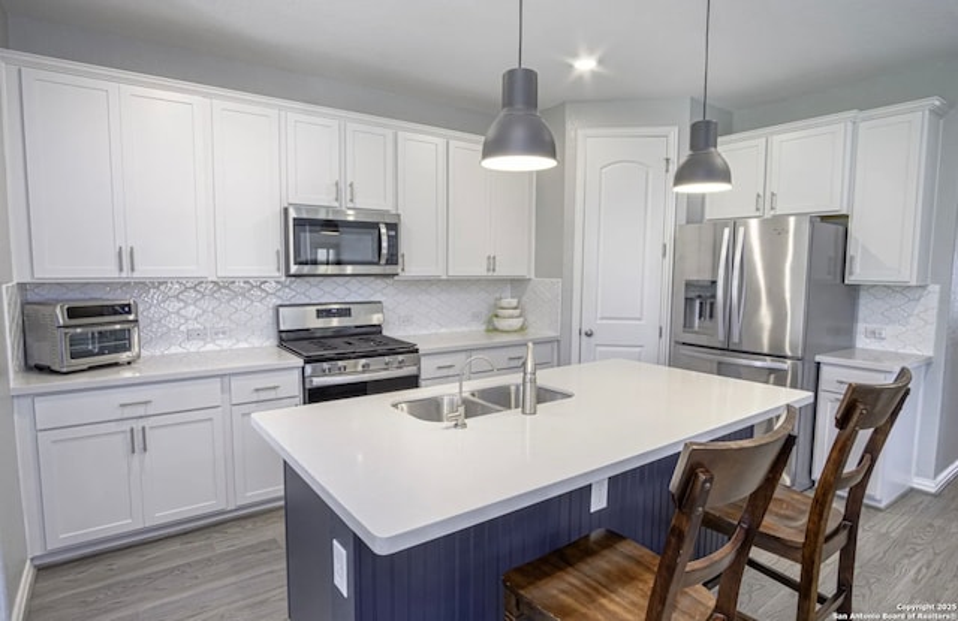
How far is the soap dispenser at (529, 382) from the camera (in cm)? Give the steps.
Endpoints: (529, 341), (528, 415)
True size ≈ 26.5 cm
Apparent size = √((529 - 528)² + (415 - 341)²) = 74 px
Focal length ≈ 530 px
Distance = focal length · true size / apparent size = 530 · 26.5 / 74 = 189.8 cm
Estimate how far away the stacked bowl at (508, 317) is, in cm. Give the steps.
Endpoints: (508, 297), (508, 332)
True size ≈ 28.8 cm
Apparent size = 332 - 297 = 35 px
Distance = focal length · true size / apparent size = 530 · 28.8 / 35 = 436.1 cm
